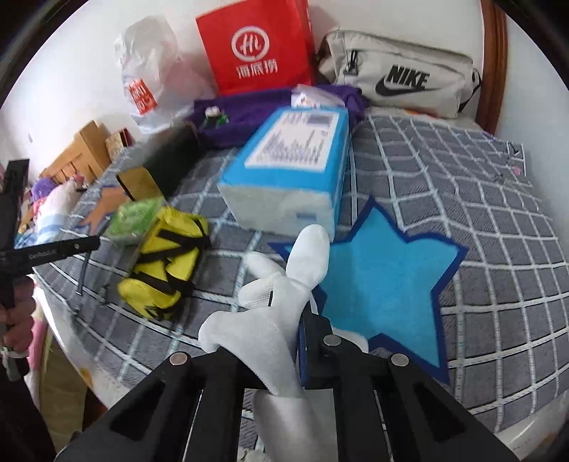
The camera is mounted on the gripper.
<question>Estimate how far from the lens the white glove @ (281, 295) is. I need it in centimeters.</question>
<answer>Approximately 11.3 cm.</answer>
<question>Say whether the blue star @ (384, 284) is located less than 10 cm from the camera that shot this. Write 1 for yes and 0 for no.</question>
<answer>0</answer>
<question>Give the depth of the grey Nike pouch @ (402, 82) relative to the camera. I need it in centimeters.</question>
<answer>I'd estimate 29.9 cm.</answer>
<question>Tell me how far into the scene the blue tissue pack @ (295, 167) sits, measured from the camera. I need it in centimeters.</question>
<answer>It's about 15.4 cm away.</answer>
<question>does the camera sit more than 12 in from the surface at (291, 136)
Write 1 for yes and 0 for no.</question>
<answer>0</answer>
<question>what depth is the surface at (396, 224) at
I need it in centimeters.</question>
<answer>The camera is 17.7 cm from the surface at (396, 224).</answer>
